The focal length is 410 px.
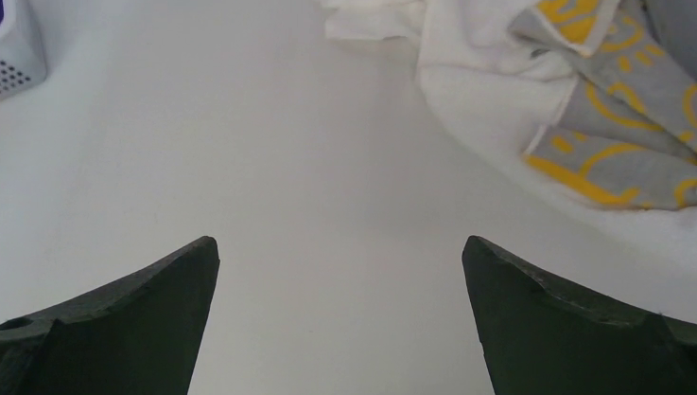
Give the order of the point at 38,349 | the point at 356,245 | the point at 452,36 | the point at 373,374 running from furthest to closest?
the point at 452,36 → the point at 356,245 → the point at 373,374 → the point at 38,349

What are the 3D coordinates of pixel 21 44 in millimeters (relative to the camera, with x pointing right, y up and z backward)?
(-422, 196, -515)

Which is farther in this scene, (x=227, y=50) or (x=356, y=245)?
(x=227, y=50)

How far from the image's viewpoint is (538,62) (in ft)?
1.47

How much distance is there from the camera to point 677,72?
42.0 centimetres

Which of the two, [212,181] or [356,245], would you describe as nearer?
[356,245]

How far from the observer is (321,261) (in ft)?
1.37

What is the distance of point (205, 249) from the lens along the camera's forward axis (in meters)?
0.14

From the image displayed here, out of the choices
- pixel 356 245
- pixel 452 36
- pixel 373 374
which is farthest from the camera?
pixel 452 36

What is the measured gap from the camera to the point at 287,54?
0.53m

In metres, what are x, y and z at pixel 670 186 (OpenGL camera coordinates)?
(0.293, 0.010, -0.370)

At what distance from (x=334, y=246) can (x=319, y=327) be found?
0.266 ft

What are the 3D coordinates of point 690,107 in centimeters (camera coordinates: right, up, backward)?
(33.9, 8.9, -40.2)

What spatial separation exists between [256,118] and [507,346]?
44.0cm

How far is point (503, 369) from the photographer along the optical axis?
0.373 feet

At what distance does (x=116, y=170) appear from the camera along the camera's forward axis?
49.4 centimetres

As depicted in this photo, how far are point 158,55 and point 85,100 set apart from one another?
0.12 meters

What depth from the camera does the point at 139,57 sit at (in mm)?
564

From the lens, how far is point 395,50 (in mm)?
514

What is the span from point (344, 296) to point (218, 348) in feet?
0.43

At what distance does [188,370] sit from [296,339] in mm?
281

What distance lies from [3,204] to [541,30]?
66.8 centimetres

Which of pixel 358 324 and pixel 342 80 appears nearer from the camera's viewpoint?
pixel 358 324
